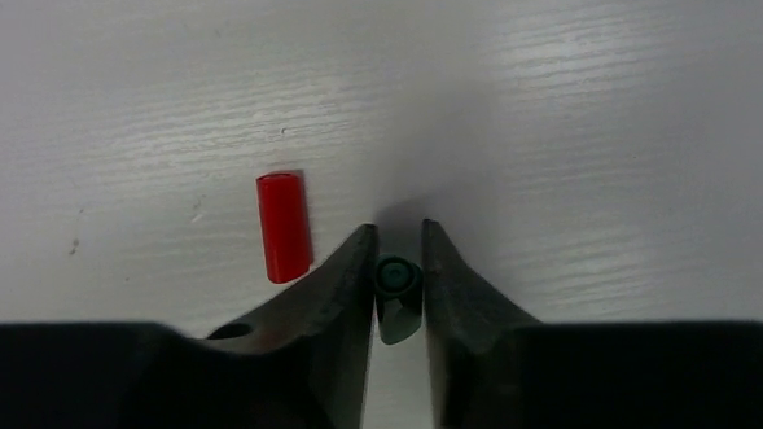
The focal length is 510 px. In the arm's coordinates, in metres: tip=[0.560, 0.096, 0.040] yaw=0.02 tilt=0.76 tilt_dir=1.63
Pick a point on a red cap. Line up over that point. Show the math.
Red cap: pixel (283, 215)
Going straight down, the gripper lands at: (399, 234)
Error right in the picture: about -0.034 m
Error up in the picture: about 0.006 m
Picture right, in the arm's axes = (cos(yaw), sin(yaw)) = (cos(0.02), sin(0.02)) = (1.000, 0.020)
Picture up, in the arm's axes = (-sin(yaw), cos(yaw)) = (-0.020, 1.000)
Move = error right * picture right + error up * picture up = -0.034 * (1.000, 0.020) + 0.006 * (-0.020, 1.000) = (-0.034, 0.005) m
Goal = tip + move = (0.560, 0.096) + (-0.034, 0.005) = (0.526, 0.101) m
Length of the move = sqrt((-0.034)^2 + 0.005^2) = 0.034 m
Lined up before moving (within 0.02 m)? 0.034 >= 0.02, so no
